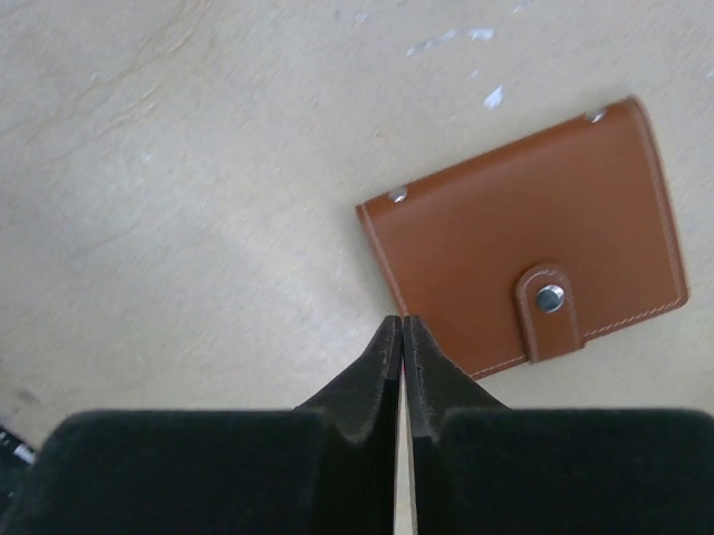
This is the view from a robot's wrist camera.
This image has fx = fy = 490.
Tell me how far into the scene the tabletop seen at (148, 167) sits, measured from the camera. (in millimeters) It's about 181 millimeters away.
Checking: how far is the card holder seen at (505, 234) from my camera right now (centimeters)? I'd estimate 16.7 centimeters.
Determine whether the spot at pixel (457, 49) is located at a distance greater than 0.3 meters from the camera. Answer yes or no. No
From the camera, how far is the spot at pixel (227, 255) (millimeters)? Its depth is about 188 millimeters.
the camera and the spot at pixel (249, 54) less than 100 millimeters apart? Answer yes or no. No
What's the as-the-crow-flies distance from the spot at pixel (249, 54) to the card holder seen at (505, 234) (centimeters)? Just about 10.7 centimeters.
